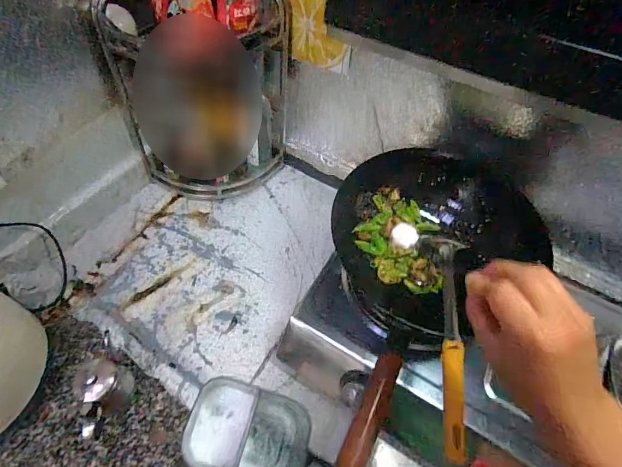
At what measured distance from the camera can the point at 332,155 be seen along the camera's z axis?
90.8 cm

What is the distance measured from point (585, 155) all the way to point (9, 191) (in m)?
0.98

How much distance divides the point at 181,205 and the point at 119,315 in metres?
0.29

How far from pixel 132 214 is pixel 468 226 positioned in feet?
2.35

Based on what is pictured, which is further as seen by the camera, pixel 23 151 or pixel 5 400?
pixel 23 151

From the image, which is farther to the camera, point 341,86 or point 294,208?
point 294,208

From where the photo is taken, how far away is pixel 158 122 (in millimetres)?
819

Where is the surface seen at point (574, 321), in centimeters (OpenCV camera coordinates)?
(18.3, 6.1, 28.4)

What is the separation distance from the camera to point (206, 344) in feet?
2.38

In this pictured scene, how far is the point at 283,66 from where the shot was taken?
777 mm

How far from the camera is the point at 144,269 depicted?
0.80 meters

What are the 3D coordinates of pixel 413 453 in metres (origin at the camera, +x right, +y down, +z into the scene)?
(0.157, 0.340, 0.627)

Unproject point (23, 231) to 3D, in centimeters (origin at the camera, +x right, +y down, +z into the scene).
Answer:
(-57.1, -0.4, 72.2)

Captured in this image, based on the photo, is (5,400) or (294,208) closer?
(5,400)

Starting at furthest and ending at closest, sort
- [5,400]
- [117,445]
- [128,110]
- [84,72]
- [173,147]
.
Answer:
[173,147] > [128,110] > [84,72] > [117,445] > [5,400]

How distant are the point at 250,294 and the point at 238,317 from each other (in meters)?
0.05

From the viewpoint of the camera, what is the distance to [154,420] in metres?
0.63

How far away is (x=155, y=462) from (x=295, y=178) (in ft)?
2.14

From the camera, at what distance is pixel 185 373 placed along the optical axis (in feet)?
2.24

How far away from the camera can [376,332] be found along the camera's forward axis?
0.64 m

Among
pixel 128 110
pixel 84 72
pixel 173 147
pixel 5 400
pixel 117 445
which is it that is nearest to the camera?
pixel 5 400

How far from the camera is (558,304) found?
0.29 metres

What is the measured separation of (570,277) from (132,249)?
0.90 m
